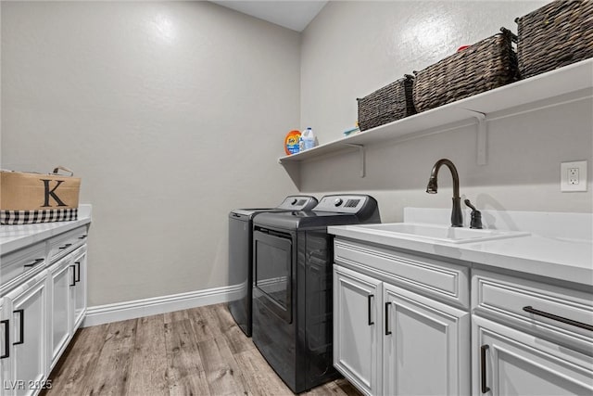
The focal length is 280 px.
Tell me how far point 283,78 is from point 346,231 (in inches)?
85.8

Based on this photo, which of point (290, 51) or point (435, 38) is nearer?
point (435, 38)

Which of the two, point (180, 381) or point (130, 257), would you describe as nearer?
point (180, 381)

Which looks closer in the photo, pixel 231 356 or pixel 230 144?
pixel 231 356

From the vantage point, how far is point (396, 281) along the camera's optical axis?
1146 mm

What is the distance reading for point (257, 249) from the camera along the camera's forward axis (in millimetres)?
1900

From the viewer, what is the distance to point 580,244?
993 mm

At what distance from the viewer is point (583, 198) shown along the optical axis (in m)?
1.08

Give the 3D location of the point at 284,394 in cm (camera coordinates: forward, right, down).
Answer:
(142, -6, 99)

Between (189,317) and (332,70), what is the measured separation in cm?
247

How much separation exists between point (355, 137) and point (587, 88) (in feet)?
3.61

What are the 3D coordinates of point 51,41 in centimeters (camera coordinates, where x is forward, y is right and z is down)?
(209, -181, -116)

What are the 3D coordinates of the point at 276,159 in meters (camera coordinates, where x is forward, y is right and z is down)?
(2.93, -0.21, -0.40)

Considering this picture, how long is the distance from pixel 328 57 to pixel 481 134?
5.47 ft

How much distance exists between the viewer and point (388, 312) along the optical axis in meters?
1.17

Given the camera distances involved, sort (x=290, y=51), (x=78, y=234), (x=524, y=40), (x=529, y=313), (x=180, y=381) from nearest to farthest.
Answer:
(x=529, y=313)
(x=524, y=40)
(x=180, y=381)
(x=78, y=234)
(x=290, y=51)

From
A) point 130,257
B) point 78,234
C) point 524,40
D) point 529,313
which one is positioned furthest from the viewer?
point 130,257

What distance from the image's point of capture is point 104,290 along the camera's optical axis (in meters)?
2.22

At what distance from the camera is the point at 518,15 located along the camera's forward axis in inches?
49.9

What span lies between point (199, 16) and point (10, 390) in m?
2.84

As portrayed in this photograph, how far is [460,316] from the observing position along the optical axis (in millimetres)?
899

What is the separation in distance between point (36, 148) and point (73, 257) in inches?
36.3

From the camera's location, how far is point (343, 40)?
242 centimetres
